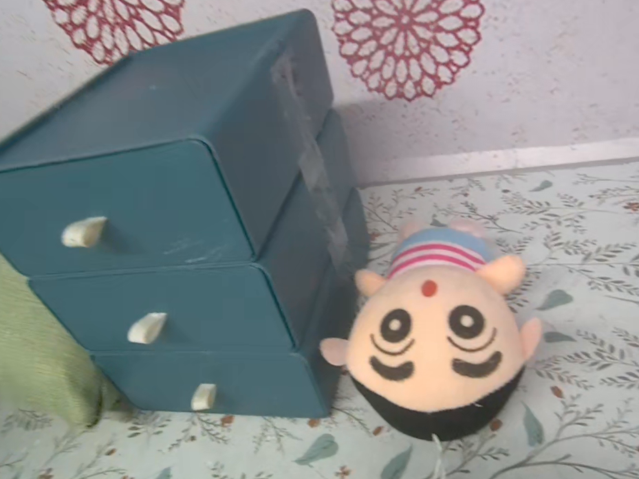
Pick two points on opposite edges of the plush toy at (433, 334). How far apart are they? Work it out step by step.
True size: about 14.6 cm
Edge pixels: (374, 408), (497, 255)
Size in the image = sqrt((497 - 374)^2 + (408 - 255)^2) = 196 px
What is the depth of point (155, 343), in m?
0.342
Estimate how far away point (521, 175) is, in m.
0.533
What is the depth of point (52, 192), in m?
0.260
